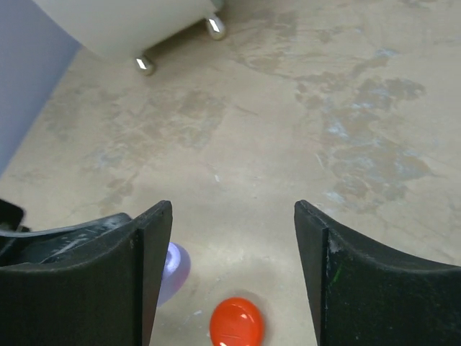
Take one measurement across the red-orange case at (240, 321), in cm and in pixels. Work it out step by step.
Actual size ≈ 4.7 cm
Edges: (210, 321), (263, 321)
Size in the image = 263 - 210 = 53 px
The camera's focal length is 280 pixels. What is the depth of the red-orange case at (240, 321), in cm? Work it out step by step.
Distance from the camera = focal length · actual size / size in the image = 280 · 4.7 / 53 = 24.8 cm
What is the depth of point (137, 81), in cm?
44.9
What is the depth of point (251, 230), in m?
0.286
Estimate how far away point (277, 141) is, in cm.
31.2
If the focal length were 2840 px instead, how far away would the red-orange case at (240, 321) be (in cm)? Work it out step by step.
Distance from the camera = focal length · actual size / size in the image = 2840 · 4.7 / 53 = 251.8 cm
